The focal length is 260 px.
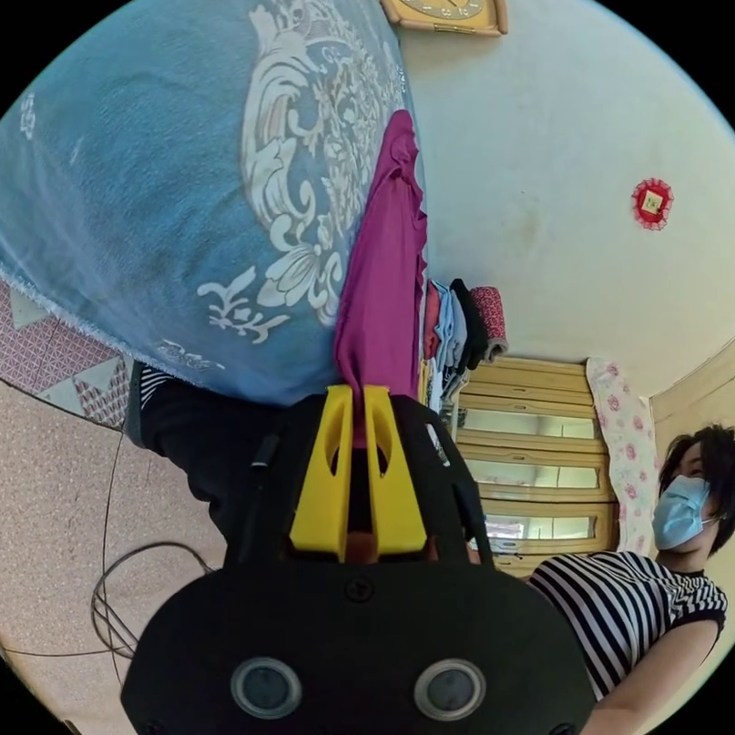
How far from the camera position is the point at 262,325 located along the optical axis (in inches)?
6.75

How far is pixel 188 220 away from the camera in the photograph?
0.093 metres

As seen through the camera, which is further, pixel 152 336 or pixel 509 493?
pixel 509 493

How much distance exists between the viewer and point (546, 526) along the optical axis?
1.633 meters

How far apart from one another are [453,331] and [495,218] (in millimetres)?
697

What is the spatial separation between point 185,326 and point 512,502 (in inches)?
96.39

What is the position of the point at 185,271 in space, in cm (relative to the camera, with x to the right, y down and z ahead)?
(-9.8, -5.5, 11.5)

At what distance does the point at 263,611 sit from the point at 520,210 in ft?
5.366

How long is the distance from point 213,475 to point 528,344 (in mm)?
2573

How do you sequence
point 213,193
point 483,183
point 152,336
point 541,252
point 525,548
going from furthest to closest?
point 525,548
point 541,252
point 483,183
point 152,336
point 213,193

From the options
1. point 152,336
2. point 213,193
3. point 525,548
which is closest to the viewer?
point 213,193

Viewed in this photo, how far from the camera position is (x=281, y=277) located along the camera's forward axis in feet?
0.491

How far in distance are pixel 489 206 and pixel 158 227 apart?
4.964 feet

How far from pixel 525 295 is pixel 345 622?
6.801ft

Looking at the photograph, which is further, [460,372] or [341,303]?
[460,372]

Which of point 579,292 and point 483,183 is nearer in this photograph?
point 483,183

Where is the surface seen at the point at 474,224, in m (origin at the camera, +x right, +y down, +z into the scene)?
(0.595, -0.814, 1.263)

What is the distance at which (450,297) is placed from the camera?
143.9 cm

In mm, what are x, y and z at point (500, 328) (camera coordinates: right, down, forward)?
(769, -242, 1373)

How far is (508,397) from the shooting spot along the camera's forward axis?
2.151m

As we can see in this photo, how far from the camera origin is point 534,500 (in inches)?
68.86

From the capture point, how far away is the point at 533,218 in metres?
1.113

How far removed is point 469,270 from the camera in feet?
5.148
